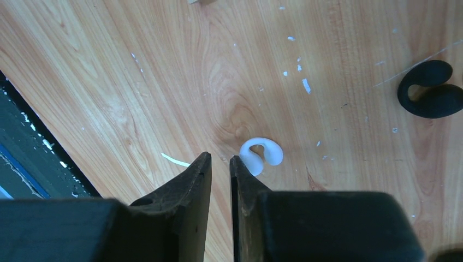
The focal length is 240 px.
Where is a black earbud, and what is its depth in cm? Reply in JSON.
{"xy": [431, 97], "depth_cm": 10.7}
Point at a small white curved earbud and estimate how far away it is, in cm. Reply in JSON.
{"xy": [274, 155], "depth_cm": 15.3}
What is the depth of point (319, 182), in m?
0.157
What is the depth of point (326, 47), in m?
0.114
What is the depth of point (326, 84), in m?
0.123
